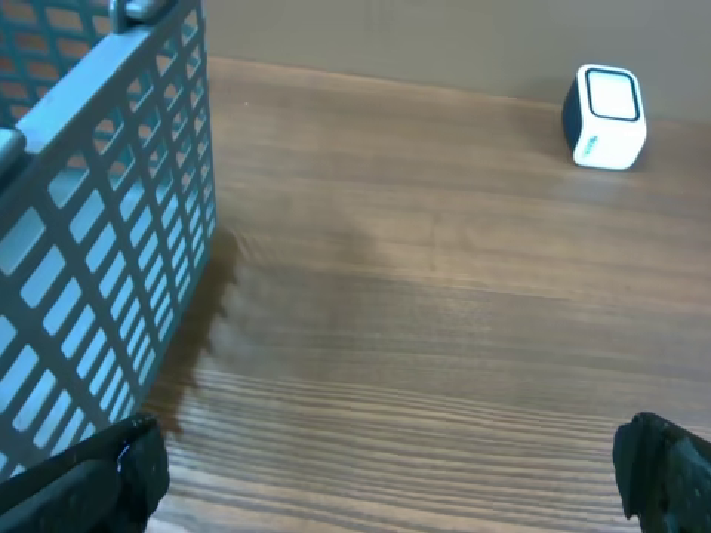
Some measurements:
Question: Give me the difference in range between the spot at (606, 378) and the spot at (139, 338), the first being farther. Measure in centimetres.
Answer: About 9.5 cm.

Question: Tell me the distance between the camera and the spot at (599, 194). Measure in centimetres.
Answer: About 58.7 cm.

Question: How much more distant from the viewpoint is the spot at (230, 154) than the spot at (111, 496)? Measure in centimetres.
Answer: About 50.1 cm.

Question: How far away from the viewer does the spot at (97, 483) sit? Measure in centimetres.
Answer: About 7.9 cm.

